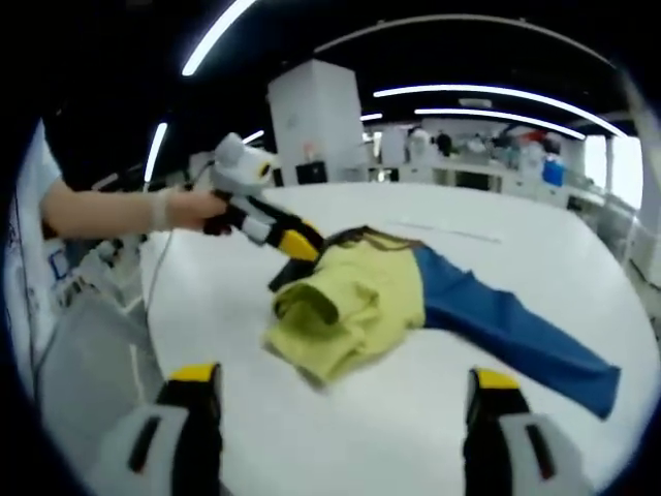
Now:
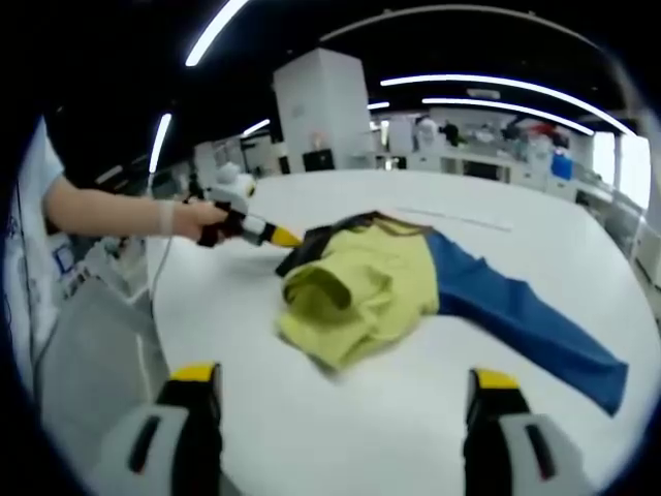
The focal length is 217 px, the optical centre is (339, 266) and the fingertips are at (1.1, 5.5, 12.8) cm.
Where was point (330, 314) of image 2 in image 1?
[319, 329]
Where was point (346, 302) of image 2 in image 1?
[334, 318]
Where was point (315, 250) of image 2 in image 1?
[305, 268]
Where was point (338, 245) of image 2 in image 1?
[328, 261]
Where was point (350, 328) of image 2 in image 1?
[338, 342]
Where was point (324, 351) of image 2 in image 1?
[313, 364]
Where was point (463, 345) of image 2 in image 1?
[449, 357]
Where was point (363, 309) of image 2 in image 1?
[350, 324]
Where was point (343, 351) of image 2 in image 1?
[331, 365]
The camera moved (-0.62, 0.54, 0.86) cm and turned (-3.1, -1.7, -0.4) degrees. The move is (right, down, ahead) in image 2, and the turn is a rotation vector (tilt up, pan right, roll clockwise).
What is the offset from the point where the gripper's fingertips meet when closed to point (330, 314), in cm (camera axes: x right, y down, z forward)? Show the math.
Same point in image 1: (319, 329)
Lens distortion: small
Corrected for the turn = (319, 329) rotated by (3.1, 1.7, 0.4) degrees = (325, 316)
Parallax in x = 325 - 330 = -5 px, too small to triangulate
Depth ≈ 22.2 cm
Right of the camera ≈ -0.9 cm
Down from the camera ≈ 5.1 cm
Offset = (right, down, depth) - fingertips = (-0.9, 5.1, 22.2) - (1.1, 5.5, 12.8) = (-2.0, -0.4, 9.4) cm
Would the fingertips close on that exact spot? no
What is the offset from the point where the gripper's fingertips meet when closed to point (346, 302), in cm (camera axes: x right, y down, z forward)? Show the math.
Same point in image 1: (334, 318)
Lens distortion: small
Corrected for the turn = (334, 318) rotated by (3.1, 1.7, 0.4) degrees = (340, 306)
Parallax in x = 340 - 346 = -6 px, too small to triangulate
Depth ≈ 21.3 cm
Right of the camera = (x - centre x) × depth / focal length = (346 - 339) × 21.3 / 217 = 0.7 cm
Down from the camera = (y - centre y) × depth / focal length = (302 - 266) × 21.3 / 217 = 3.5 cm
Offset = (right, down, depth) - fingertips = (0.7, 3.5, 21.3) - (1.1, 5.5, 12.8) = (-0.4, -2.0, 8.5) cm
Would the fingertips close on that exact spot? no
